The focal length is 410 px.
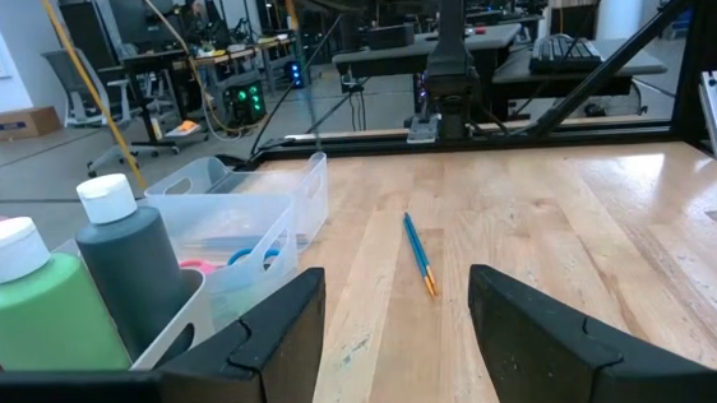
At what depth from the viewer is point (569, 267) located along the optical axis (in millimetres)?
392

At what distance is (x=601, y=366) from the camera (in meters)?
0.06

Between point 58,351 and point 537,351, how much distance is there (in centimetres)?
22.7

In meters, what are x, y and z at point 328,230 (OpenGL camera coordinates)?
(-0.038, -0.036, -0.519)

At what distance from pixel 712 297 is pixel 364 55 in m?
0.95

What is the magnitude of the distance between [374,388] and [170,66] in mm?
4173

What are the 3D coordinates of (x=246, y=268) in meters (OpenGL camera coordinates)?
(-0.090, -0.054, -0.331)

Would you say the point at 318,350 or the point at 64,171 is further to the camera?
the point at 64,171

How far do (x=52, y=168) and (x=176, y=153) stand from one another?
4.209 feet

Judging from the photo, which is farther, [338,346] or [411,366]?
[338,346]

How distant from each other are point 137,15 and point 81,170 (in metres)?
1.52

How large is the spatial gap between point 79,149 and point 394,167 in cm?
503.2

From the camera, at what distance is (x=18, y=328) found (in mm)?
190

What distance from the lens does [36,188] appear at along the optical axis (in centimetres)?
352.0

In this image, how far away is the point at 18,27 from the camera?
473.9 centimetres

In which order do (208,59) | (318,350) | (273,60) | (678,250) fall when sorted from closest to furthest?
(318,350)
(678,250)
(208,59)
(273,60)

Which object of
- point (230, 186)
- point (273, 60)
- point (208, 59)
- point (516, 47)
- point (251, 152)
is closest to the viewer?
point (230, 186)

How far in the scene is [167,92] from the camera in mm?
4323

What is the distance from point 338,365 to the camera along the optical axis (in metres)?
0.31

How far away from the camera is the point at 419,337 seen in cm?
32.9

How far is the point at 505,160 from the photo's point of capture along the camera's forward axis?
0.67 metres

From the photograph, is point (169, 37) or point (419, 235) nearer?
point (419, 235)

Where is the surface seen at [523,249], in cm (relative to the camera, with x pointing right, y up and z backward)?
(17.2, -5.0, -42.9)
